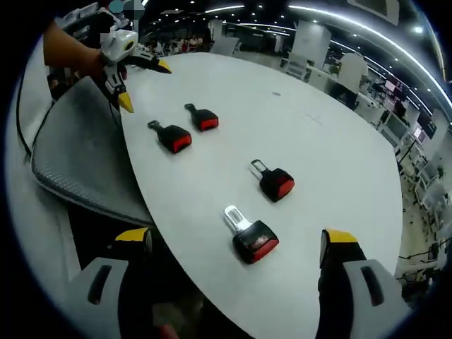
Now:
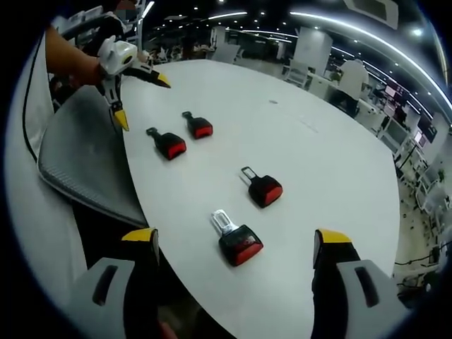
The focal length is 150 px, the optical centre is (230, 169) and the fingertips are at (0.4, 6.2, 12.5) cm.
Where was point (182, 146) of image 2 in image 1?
[187, 139]
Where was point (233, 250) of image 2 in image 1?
[248, 248]
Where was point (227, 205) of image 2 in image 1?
[238, 201]
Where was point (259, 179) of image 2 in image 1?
[270, 172]
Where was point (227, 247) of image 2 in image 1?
[242, 245]
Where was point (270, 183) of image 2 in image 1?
[282, 176]
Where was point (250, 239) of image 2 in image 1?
[266, 235]
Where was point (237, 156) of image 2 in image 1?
[244, 149]
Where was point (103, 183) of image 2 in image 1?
[102, 181]
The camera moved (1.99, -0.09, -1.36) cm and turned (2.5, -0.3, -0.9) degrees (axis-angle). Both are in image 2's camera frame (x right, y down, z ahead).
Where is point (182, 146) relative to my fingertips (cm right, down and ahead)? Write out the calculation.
Match in image 1: (187, 139)
Lens distortion: small
Corrected for the turn = (187, 139) rotated by (-2.5, 0.3, 0.9) degrees = (189, 145)
Disparity in x = 189 - 182 = 7 px, too small to triangulate
Estimated depth ≈ 32.0 cm
Right of the camera ≈ -10.6 cm
Down from the camera ≈ -5.2 cm
Offset = (right, down, depth) - fingertips = (-10.6, -5.2, 32.0) - (0.4, 6.2, 12.5) = (-11.0, -11.4, 19.5) cm
If I closed now, would that point be between the fingertips? no
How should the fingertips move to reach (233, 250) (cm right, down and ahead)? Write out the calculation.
Match in image 1: (248, 248)
Lens distortion: too large to triangulate
Estimated depth ≈ 18.6 cm
Right of the camera ≈ 0.4 cm
Down from the camera ≈ 11.1 cm
Offset = (right, down, depth) - fingertips = (0.4, 11.1, 18.6) - (0.4, 6.2, 12.5) = (0.0, 4.9, 6.1) cm
If I closed now, would that point be between the fingertips? no
